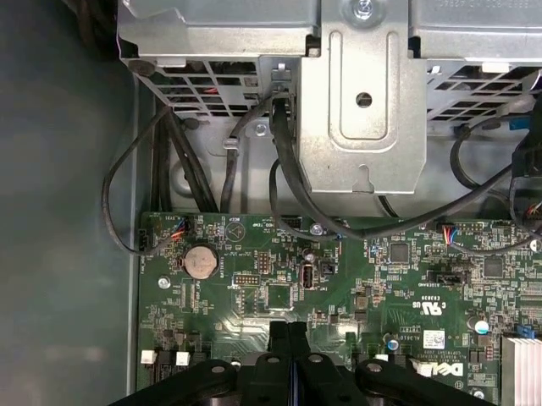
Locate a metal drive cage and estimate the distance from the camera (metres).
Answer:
(364, 101), 0.130 metres

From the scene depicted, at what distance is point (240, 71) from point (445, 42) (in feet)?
0.275

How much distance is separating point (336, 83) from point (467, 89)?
0.255 ft

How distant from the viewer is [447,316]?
0.675 ft

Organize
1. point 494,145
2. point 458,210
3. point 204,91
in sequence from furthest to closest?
1. point 494,145
2. point 458,210
3. point 204,91

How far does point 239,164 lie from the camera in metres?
0.226

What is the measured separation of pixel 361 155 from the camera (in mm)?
128

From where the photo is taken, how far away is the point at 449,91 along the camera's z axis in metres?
0.164

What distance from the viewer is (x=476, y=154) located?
8.74 inches

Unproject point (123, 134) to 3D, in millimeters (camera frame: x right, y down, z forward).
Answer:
(-83, -41, 191)

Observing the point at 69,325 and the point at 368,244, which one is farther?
the point at 368,244

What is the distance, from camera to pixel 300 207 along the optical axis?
21.9 centimetres

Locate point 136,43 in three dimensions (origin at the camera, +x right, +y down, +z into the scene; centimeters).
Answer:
(-5.3, -6.5, 13.3)

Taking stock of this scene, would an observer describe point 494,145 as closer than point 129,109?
No

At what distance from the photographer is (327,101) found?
128 mm

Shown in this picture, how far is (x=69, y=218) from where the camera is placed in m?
0.144

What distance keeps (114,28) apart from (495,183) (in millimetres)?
208

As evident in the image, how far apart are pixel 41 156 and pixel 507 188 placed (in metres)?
0.247
